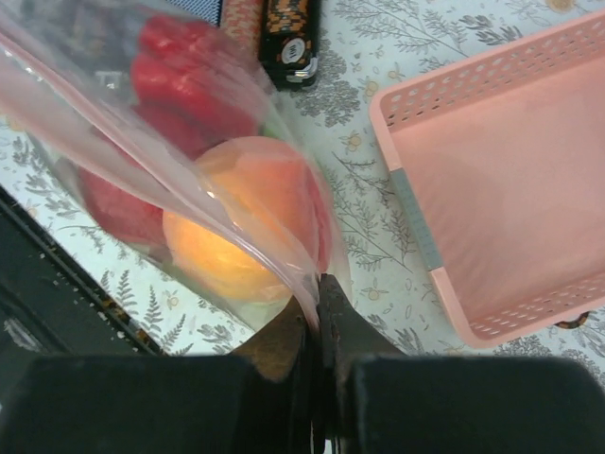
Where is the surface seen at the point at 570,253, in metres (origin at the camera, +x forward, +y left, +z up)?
(0.361, -0.246, -0.024)

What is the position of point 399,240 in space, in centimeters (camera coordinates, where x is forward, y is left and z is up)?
(38.1, -9.1, -1.3)

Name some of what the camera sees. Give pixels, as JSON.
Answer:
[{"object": "orange fruit", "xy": [240, 227]}]

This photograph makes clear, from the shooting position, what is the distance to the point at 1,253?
0.41 metres

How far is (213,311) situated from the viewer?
387 mm

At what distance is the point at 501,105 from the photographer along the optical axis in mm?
390

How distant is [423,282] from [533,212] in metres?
0.12

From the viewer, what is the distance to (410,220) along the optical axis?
11.80 inches

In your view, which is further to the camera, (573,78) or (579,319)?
(573,78)

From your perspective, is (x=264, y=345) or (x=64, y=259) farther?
(x=64, y=259)

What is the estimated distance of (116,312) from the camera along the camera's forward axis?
1.306 ft

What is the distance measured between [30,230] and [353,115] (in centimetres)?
34.1

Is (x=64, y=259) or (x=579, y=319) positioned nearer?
(x=579, y=319)

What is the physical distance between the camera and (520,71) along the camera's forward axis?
36.0 cm

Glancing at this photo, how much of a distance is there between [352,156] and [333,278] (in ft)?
0.93

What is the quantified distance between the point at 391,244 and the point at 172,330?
22.1cm

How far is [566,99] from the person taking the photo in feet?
1.26

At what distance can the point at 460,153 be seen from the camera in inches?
15.22
